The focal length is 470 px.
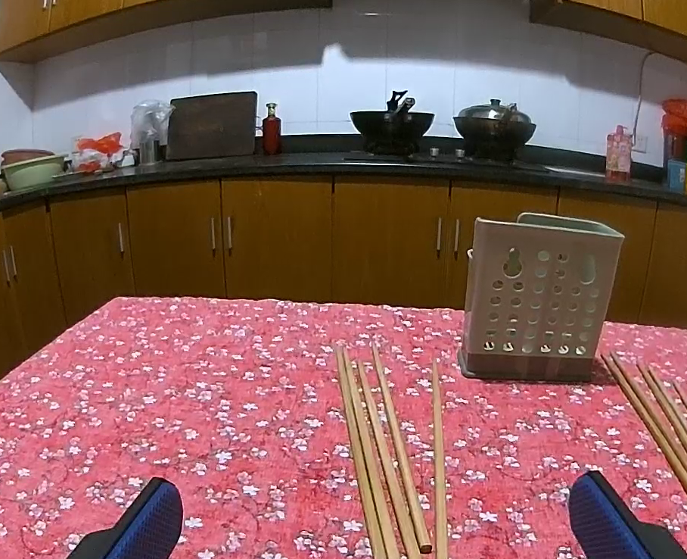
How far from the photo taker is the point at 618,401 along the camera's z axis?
35.8cm

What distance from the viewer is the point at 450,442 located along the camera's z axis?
1.023 ft

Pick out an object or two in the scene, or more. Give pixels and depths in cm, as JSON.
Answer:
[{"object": "beige perforated utensil holder", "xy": [537, 301], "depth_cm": 38.0}, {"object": "table", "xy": [151, 399], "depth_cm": 36.5}]

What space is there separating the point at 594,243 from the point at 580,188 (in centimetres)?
129.2

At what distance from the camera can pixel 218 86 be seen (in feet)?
6.546

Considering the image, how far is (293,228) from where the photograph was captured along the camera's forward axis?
1565 millimetres

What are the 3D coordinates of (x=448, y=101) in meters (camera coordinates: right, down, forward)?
(0.449, -0.801, 1.942)

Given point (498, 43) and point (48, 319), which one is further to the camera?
point (498, 43)

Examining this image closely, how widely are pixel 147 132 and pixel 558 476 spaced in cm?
211.7

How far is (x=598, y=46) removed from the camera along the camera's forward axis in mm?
1795

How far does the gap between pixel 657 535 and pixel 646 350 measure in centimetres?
49.4

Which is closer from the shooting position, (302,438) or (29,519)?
(29,519)

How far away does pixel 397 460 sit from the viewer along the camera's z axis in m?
0.292

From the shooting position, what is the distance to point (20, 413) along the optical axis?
32.7cm

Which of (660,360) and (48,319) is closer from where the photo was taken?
(660,360)

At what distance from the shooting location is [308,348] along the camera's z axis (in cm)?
46.5

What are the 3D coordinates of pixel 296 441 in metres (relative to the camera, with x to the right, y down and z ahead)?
(-0.034, 0.113, 0.314)

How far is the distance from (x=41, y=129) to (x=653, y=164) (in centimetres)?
317.4
